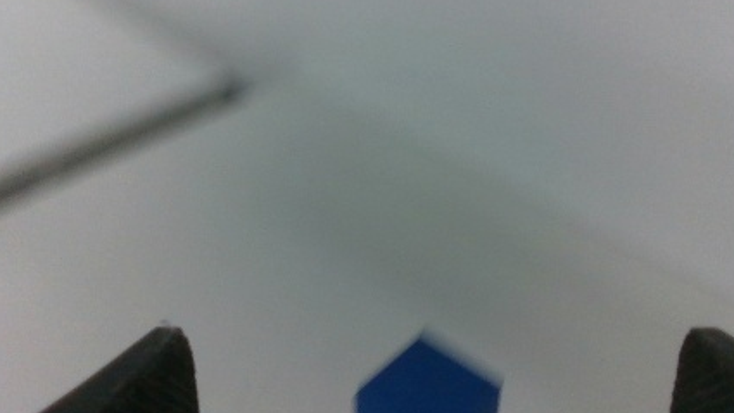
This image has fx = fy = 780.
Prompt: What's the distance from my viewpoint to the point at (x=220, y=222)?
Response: About 69.3 cm.

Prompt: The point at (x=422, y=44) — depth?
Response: About 72.4 cm.

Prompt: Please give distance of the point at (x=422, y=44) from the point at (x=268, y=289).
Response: About 27.1 cm.

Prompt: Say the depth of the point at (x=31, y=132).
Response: About 81.0 cm.

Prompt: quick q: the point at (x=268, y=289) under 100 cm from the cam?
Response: Yep.

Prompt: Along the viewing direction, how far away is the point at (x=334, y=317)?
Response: About 60.2 cm.

